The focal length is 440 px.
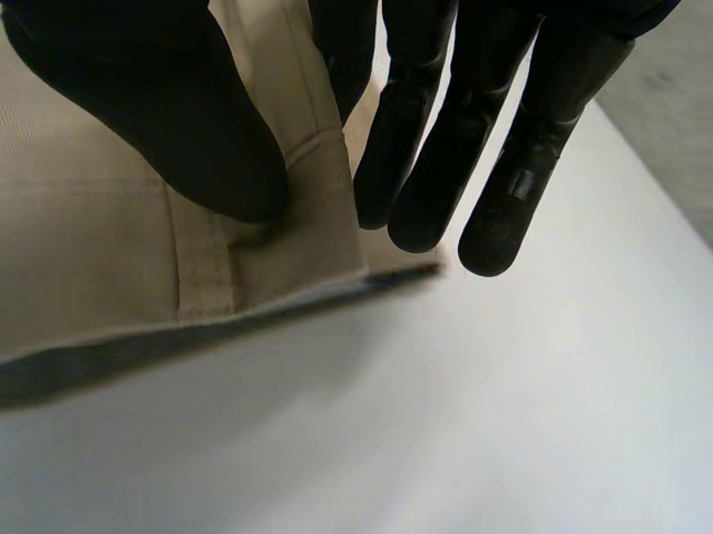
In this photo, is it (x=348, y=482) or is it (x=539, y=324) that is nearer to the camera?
(x=348, y=482)

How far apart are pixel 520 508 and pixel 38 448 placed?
0.741ft

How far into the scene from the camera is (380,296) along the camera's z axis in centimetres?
24.9

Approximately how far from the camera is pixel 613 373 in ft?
1.076

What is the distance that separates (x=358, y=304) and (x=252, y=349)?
0.065 metres

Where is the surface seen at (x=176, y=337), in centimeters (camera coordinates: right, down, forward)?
(-7.4, 3.1, 18.5)

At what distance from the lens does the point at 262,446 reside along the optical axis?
18.2 centimetres

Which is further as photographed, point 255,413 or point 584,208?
point 584,208

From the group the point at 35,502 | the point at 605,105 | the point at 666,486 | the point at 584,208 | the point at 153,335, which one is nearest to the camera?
the point at 35,502

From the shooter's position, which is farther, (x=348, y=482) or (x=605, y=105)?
(x=605, y=105)

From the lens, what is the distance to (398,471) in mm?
207

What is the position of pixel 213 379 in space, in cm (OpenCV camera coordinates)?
(-5.8, 4.9, 18.4)

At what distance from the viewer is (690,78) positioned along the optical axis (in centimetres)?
54.5

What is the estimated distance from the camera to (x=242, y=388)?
188 millimetres

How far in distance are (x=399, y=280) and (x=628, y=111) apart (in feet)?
1.766

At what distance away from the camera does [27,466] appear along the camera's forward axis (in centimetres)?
14.5

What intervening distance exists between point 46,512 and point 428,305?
198 mm

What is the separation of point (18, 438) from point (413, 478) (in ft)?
0.528

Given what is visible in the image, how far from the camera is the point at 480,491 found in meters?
0.225

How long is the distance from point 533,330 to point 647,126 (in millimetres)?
465

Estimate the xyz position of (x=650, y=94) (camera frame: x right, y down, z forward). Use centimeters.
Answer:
(39.6, -22.6, 57.8)

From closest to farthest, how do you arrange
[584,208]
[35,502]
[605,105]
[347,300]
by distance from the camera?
1. [35,502]
2. [347,300]
3. [584,208]
4. [605,105]

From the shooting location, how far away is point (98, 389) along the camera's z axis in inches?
6.42
